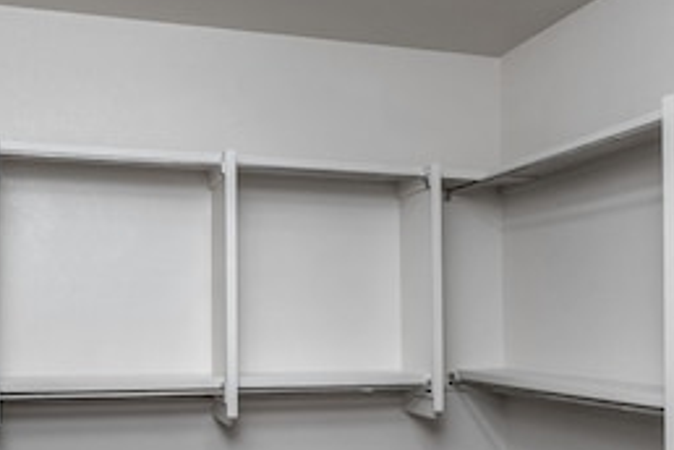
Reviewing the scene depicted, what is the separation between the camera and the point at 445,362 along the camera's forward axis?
343 centimetres

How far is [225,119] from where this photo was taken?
10.8ft

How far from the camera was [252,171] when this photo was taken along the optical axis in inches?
125

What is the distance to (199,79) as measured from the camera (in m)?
3.26

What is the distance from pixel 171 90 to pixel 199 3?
38 centimetres

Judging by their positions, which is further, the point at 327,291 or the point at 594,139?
the point at 327,291

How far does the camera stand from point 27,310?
2.81 m

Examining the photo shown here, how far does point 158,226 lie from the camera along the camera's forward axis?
121 inches

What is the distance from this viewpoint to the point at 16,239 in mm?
2843

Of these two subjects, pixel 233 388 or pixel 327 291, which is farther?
pixel 327 291

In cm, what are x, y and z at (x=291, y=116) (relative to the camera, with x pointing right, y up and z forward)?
(-24, 48, 341)

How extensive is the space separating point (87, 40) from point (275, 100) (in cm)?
87

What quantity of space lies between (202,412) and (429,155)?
5.48 feet

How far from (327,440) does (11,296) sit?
61.1 inches

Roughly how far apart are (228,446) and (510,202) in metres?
1.81

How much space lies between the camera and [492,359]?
356cm

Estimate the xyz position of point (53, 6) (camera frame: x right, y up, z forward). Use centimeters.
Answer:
(-122, 90, 301)

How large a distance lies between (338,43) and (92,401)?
202 cm

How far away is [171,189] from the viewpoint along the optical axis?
10.2 feet

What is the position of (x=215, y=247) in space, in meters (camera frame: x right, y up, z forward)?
(-0.55, -0.11, 3.04)
